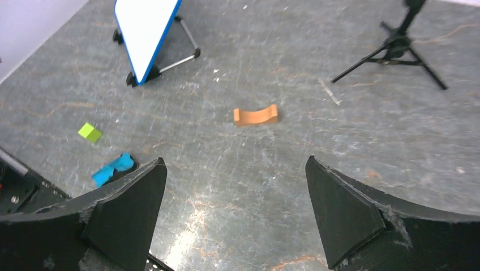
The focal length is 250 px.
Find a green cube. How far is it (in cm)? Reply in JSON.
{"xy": [90, 134], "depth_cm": 46.6}
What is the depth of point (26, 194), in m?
0.441
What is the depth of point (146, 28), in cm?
47.1
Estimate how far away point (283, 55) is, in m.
0.507
